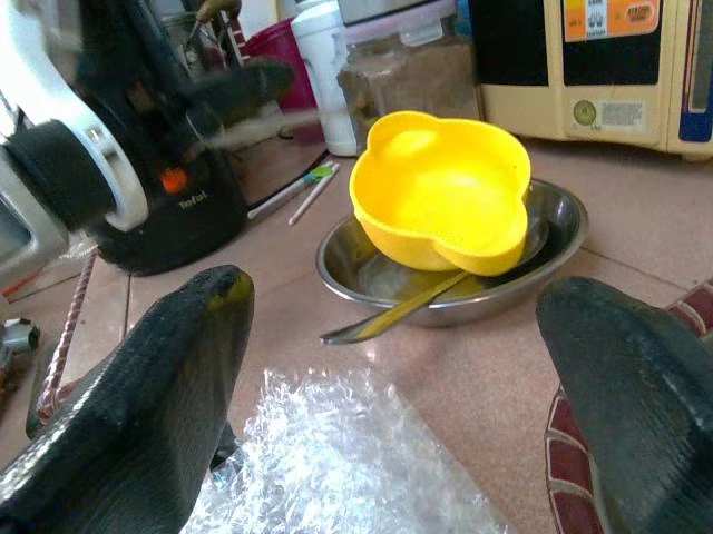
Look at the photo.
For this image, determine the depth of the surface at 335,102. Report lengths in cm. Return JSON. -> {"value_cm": 51.4}
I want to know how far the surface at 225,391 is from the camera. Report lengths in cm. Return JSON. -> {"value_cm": 8.4}
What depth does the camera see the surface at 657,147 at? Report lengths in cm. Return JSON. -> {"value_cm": 29.6}
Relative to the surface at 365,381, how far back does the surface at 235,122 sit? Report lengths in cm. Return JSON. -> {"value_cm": 7.1}
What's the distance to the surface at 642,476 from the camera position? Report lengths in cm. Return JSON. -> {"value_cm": 6.7}
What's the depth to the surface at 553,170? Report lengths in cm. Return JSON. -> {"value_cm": 36.1}
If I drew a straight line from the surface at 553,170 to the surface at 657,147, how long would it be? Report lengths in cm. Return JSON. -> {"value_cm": 7.7}
